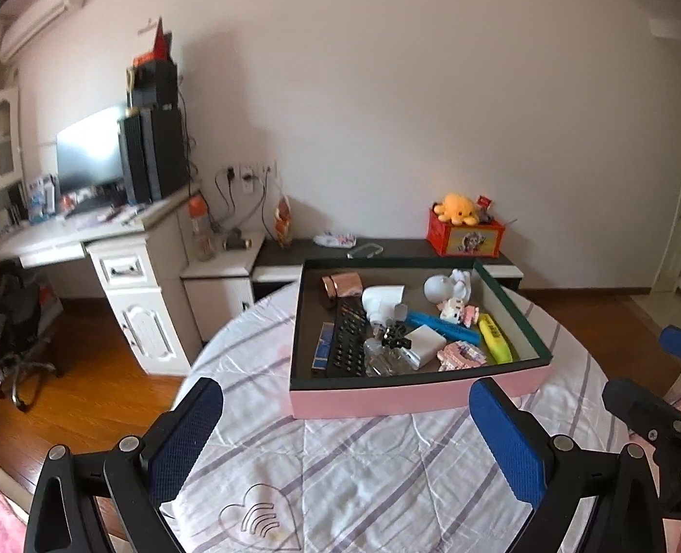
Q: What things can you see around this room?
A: I can see a desk with a monitor, black speakers, an office chair, a low cabinet, an orange plush on a red box, and an open box of assorted items on a quilt.
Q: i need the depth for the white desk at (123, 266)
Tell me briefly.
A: Maybe 855 mm.
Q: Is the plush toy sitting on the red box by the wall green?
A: No, the plush toy on the red box is orange.
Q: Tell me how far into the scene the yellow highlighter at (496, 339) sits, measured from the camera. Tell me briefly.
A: Estimated at 341 mm.
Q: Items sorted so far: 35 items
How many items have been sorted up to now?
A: 35 items
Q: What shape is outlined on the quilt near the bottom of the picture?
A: A heart with curved lines inside
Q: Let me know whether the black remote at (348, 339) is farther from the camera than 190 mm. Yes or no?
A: Yes
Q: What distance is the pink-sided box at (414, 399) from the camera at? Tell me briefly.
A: About 264 mm from the camera.
